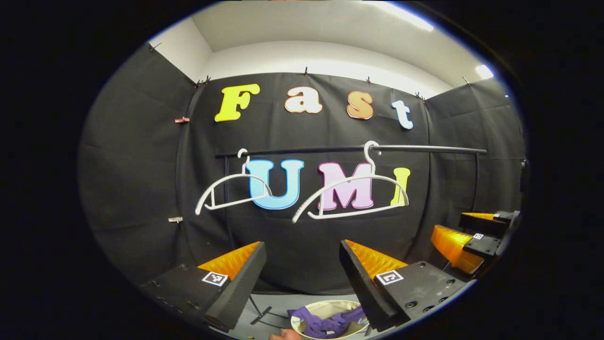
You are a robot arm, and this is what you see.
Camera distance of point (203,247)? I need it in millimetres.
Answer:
About 736 mm.
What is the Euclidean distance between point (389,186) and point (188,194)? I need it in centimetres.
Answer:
My estimate is 128.2 cm.
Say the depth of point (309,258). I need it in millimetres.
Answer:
Around 793 mm.
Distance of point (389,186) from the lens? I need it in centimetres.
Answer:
Close to 85.7 cm.
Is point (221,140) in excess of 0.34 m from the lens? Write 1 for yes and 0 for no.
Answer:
1
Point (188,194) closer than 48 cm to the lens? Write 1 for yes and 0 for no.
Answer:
0
